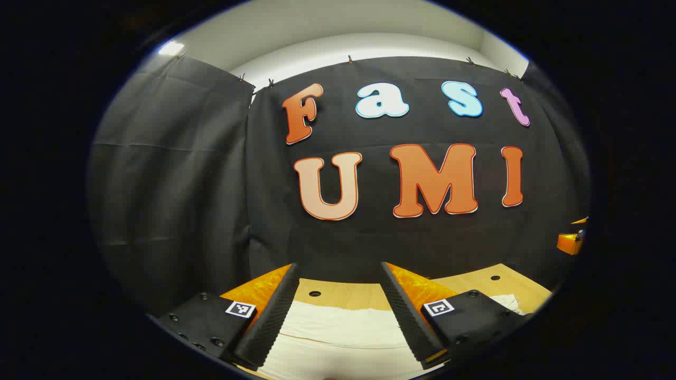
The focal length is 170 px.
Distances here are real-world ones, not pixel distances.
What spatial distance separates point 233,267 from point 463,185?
1.04 metres

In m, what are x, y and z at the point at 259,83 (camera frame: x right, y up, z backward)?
(-0.547, 0.867, -0.852)

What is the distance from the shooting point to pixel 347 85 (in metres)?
0.63

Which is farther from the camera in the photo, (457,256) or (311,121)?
(311,121)

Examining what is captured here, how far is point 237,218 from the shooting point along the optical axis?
712mm

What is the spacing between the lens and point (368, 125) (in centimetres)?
60.2

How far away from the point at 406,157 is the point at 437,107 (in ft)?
0.89

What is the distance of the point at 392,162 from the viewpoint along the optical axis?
0.57 m

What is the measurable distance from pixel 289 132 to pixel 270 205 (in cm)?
41.0

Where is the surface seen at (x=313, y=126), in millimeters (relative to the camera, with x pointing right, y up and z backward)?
(-106, 337, -698)

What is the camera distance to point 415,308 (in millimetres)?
69

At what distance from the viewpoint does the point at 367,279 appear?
68.2cm

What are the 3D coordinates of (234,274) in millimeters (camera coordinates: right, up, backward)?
(-492, -445, -607)

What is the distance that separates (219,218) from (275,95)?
801mm

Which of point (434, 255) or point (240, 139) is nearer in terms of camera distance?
point (434, 255)

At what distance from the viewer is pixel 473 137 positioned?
439mm

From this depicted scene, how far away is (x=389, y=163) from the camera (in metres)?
0.58

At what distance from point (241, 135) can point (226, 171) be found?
0.835ft

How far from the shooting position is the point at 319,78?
2.234 feet

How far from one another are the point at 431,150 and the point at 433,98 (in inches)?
10.00

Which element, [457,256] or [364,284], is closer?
[457,256]
